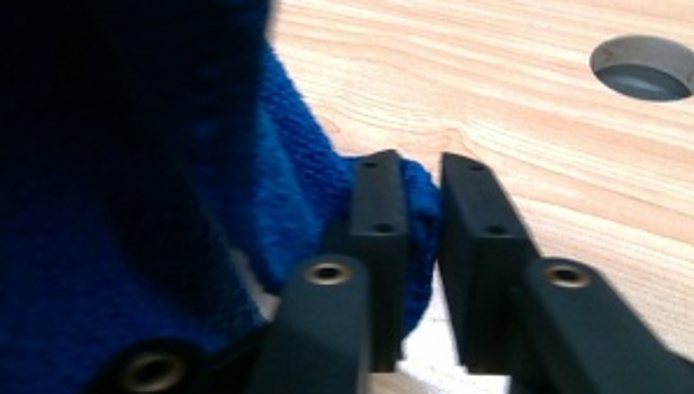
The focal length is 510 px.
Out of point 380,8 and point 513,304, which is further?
point 380,8

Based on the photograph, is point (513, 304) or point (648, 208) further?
point (648, 208)

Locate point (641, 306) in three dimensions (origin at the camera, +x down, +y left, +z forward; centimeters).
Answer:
(3.4, -9.2, 15.4)

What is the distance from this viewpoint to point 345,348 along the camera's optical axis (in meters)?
0.059

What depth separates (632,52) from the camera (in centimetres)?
23.3

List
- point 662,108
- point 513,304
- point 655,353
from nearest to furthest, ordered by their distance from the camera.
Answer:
point 655,353, point 513,304, point 662,108

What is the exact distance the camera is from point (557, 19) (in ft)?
0.838

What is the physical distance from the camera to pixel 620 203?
0.179 metres

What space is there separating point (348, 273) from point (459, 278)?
0.070 feet

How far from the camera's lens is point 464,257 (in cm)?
8.0

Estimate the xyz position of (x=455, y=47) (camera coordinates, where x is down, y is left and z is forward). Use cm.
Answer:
(-7.6, -5.5, 25.2)

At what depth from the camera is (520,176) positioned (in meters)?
0.194

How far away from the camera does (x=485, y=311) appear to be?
7.9 centimetres

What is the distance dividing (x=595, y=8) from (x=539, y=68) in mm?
61

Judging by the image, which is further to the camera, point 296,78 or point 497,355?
point 296,78

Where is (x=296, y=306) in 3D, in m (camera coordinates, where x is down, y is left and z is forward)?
(0.014, 0.006, 0.066)

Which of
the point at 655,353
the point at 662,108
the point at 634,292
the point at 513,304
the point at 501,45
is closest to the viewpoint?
the point at 655,353

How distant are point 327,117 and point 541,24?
0.408 feet

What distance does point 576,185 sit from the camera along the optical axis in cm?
18.7

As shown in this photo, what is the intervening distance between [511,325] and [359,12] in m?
0.242

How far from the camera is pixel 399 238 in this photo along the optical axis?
0.078 meters
